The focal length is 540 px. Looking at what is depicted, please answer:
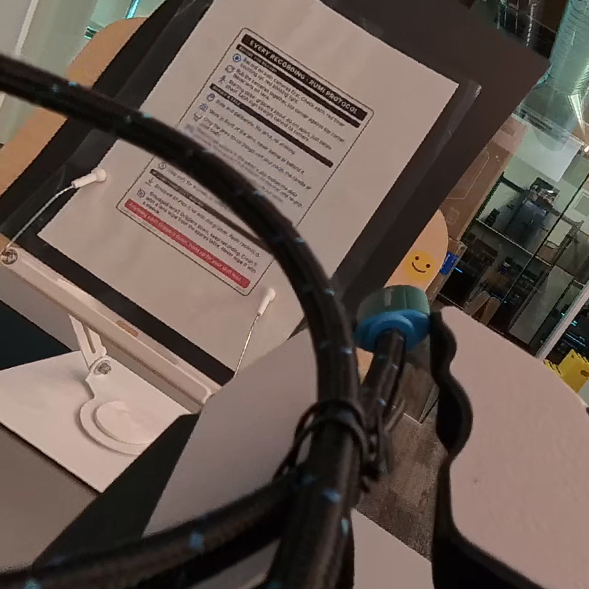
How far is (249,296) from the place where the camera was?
1.417ft

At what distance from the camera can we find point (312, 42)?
0.457 m

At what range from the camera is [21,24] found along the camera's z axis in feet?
10.466

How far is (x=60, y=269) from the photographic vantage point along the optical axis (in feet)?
1.502

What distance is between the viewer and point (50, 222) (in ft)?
1.541

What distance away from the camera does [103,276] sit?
1.485 feet

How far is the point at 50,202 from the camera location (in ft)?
1.514

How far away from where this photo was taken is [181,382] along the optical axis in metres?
0.410
